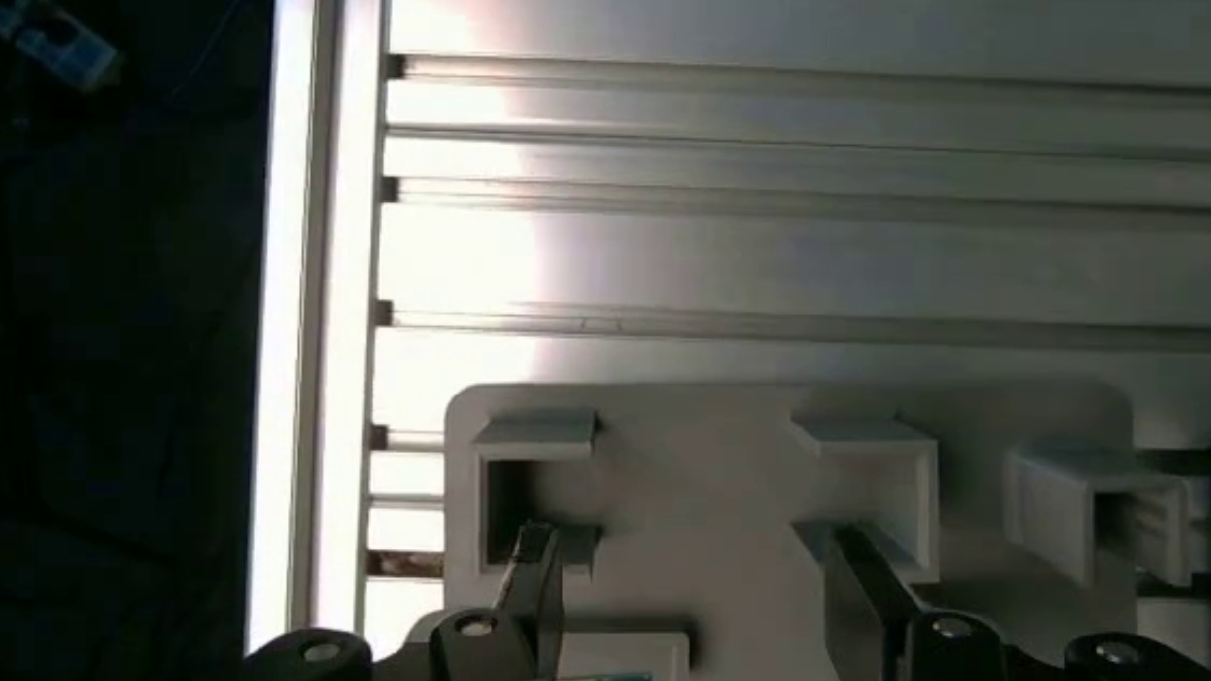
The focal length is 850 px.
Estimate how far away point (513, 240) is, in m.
0.274
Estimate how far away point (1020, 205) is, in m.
0.279
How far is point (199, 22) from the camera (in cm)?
110.7
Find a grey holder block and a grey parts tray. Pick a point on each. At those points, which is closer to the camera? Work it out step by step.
Grey holder block: pixel (1076, 501), depth ≈ 23.1 cm
Grey parts tray: pixel (697, 496), depth ≈ 26.6 cm
Compare the depths: 23.1 < 26.6
Answer: grey holder block
